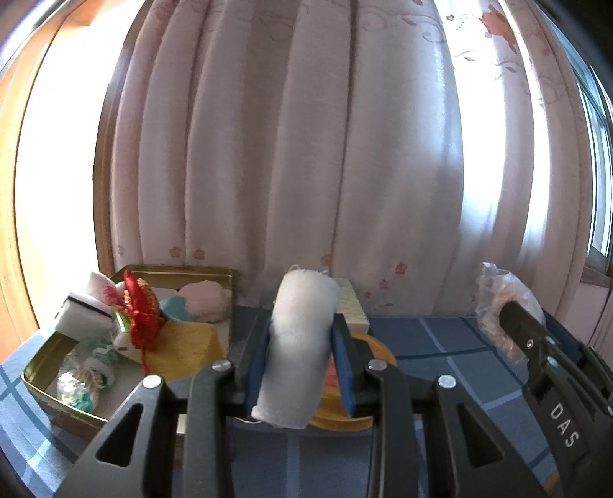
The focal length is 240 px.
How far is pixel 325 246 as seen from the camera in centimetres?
34.3

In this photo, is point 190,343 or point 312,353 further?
point 190,343

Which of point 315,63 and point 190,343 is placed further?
point 315,63

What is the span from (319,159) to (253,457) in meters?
0.33

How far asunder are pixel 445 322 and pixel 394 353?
15.0 cm

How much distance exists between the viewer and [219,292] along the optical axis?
0.975 feet

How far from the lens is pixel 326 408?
145 millimetres

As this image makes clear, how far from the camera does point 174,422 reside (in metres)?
0.06

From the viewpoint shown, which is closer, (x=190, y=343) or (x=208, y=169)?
(x=190, y=343)

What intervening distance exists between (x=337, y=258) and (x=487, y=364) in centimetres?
28.7

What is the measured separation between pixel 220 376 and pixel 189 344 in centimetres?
13.5

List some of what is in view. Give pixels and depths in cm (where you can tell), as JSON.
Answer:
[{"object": "red ornament", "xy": [142, 310]}, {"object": "gold tin", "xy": [38, 379]}, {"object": "rolled white towel", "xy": [297, 345], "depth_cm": 10.1}]

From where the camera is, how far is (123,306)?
200 millimetres

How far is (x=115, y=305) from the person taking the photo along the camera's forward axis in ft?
0.65

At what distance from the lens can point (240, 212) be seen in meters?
0.32

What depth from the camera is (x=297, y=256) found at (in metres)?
0.34

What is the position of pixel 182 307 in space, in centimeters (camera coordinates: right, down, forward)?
(-14.2, 5.6, 25.6)

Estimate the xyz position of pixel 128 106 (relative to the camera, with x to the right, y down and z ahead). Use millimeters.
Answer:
(-249, -226, 213)
